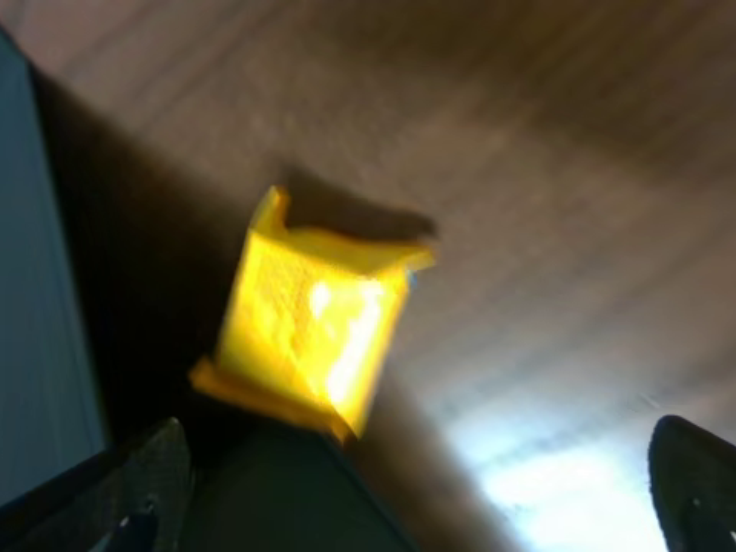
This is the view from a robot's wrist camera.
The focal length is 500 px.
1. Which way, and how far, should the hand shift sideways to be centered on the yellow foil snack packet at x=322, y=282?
My estimate is 2.7 cm left.
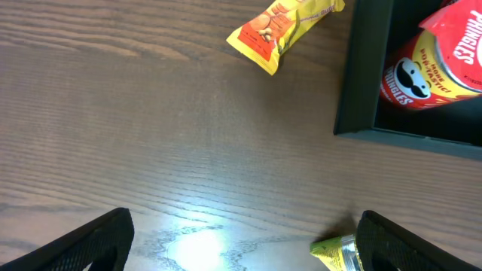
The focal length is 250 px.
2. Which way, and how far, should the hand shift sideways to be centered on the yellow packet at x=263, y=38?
My estimate is 2.2 cm right.
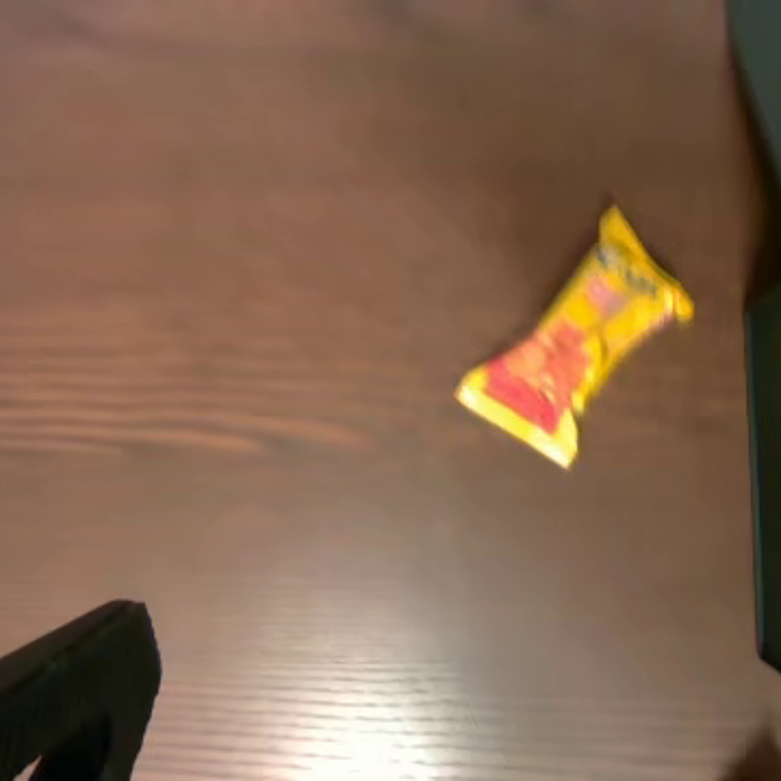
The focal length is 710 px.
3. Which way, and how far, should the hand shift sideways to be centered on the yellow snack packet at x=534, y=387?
My estimate is 2.9 cm right.
